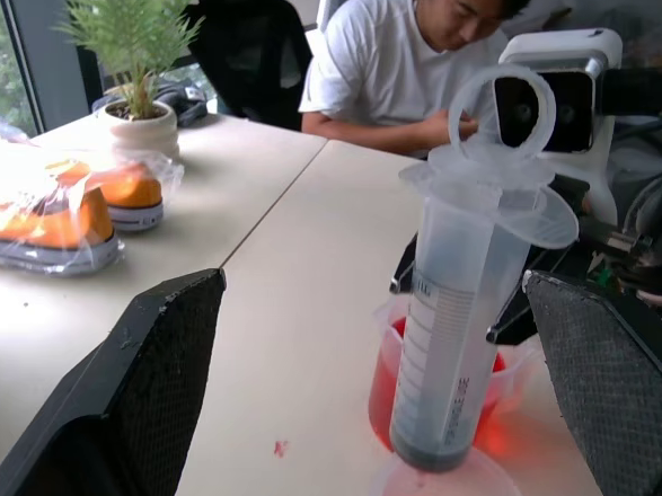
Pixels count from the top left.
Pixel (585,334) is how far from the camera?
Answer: Depth: 7.9 centimeters.
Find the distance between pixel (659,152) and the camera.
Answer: Close to 24.5 centimeters.
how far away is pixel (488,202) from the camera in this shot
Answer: 15.3 centimeters or so.
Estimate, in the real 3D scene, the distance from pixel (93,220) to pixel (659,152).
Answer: About 43.2 centimeters, straight-line.
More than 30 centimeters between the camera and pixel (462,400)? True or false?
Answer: False.
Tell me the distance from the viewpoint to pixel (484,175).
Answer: The depth is 16.2 centimeters.
